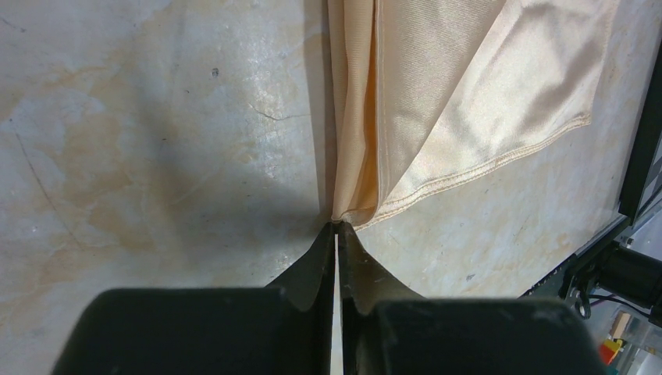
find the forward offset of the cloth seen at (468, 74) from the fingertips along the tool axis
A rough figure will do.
3 inches

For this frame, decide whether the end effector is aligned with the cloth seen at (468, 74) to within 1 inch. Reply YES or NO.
NO

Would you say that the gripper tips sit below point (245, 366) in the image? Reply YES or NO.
NO

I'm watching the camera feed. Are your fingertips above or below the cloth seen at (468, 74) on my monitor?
below

